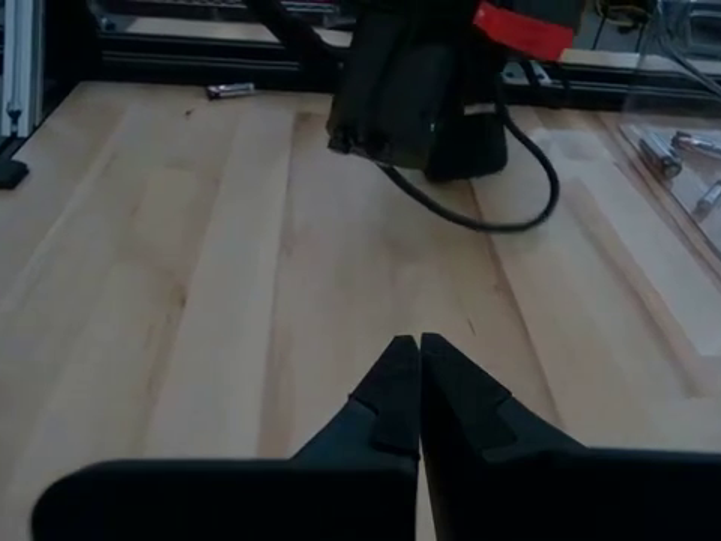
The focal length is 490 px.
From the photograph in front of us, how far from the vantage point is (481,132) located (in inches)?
12.73

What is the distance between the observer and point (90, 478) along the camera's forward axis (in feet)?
0.12

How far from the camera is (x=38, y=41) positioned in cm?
37.4

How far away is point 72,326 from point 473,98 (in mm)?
260

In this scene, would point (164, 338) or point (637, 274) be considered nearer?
point (164, 338)

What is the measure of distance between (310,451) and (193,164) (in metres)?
0.33

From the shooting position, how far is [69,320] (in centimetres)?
24.4

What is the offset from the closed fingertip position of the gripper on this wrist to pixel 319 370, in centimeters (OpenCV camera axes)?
(-3.0, 2.9, 12.6)

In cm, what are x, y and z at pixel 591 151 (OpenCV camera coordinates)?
(20.1, -10.4, 42.4)

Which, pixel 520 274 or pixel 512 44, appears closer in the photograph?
pixel 512 44

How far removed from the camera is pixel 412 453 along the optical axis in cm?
6.1

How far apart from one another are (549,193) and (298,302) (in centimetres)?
21.8

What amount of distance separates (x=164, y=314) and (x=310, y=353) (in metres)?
0.08

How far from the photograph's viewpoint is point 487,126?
323 millimetres

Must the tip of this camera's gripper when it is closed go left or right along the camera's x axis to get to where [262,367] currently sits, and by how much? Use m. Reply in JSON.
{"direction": "left", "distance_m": 0.058}

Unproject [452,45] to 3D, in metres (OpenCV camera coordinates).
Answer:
(0.047, -0.115, 0.250)

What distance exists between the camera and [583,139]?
1.444 ft

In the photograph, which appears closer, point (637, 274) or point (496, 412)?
point (496, 412)

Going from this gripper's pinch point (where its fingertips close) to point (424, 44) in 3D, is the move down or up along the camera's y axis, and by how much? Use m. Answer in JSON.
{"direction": "up", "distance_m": 0.132}

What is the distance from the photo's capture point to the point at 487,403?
2.84 inches

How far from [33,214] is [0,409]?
0.14 meters

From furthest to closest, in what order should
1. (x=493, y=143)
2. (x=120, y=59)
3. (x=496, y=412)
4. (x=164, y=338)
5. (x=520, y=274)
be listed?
(x=120, y=59), (x=493, y=143), (x=520, y=274), (x=164, y=338), (x=496, y=412)

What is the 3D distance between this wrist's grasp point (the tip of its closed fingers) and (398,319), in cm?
15.5

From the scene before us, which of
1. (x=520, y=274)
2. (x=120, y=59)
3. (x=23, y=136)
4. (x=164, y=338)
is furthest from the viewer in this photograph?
(x=120, y=59)

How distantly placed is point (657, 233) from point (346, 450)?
0.36m

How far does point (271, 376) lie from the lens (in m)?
0.23

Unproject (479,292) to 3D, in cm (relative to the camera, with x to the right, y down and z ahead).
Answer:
(6.9, 1.3, 28.4)
